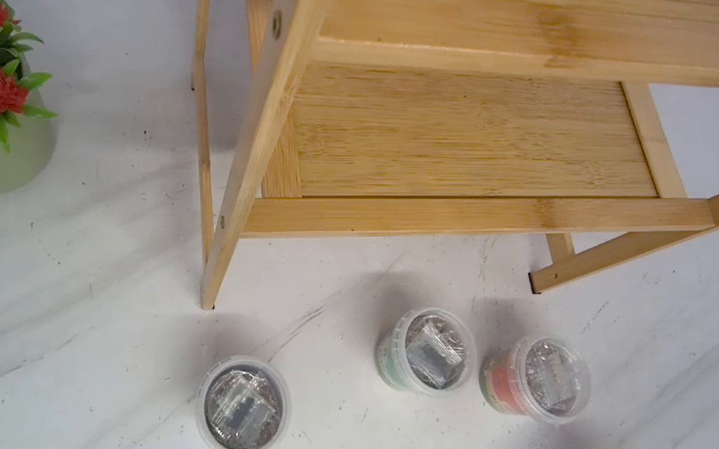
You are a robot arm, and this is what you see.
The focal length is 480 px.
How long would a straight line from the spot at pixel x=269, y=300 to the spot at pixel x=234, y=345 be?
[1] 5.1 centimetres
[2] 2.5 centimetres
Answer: [1]
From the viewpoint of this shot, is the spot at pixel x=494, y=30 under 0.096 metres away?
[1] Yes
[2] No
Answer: [2]
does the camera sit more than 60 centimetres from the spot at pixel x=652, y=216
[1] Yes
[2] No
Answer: [2]
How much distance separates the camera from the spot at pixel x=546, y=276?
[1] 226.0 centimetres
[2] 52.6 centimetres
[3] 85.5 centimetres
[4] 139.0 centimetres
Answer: [2]
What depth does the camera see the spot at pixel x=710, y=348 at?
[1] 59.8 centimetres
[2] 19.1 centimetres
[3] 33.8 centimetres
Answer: [1]
